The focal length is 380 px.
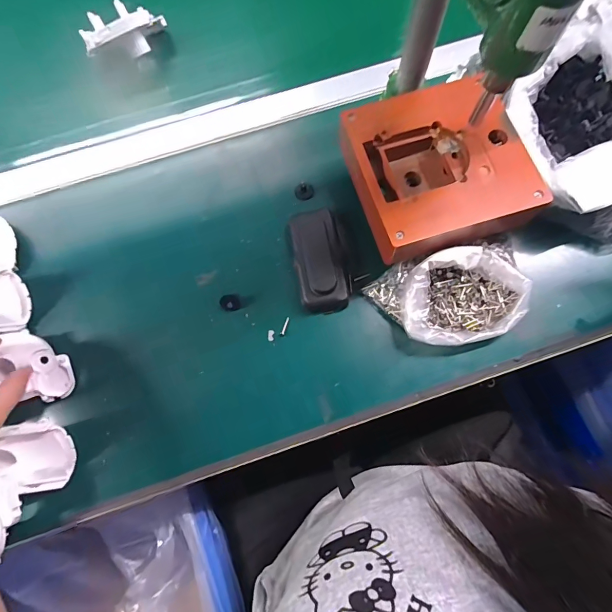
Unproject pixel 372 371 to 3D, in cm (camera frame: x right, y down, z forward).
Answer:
(6.5, 6.5, 37.3)

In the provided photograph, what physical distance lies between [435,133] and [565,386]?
1.724 feet

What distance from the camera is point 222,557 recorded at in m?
0.456

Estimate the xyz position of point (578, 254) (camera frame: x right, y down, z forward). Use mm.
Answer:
(288, -54, 401)

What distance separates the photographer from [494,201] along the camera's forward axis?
1.119 feet

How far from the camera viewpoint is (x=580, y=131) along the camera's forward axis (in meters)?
0.407

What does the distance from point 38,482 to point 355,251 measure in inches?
14.43

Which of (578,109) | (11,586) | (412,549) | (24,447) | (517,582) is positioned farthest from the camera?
(11,586)

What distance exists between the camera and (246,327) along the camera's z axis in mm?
385

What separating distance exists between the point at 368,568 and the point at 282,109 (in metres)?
0.464

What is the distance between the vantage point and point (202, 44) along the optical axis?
0.491 m

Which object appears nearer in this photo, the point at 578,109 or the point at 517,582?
the point at 517,582

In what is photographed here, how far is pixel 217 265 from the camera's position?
40.6 cm

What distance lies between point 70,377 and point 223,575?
0.291 m

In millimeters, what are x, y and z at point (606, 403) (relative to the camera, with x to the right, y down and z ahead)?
(465, 150, 588)

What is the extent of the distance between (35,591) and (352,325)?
59.6cm

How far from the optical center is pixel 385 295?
1.235ft

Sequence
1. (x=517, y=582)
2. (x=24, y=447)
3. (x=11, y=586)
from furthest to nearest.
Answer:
1. (x=11, y=586)
2. (x=24, y=447)
3. (x=517, y=582)

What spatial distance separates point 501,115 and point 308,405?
33.3cm

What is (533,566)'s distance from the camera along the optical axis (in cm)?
21.2

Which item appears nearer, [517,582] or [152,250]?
[517,582]

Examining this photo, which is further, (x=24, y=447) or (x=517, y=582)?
(x=24, y=447)

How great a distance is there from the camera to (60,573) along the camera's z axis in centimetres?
55.2
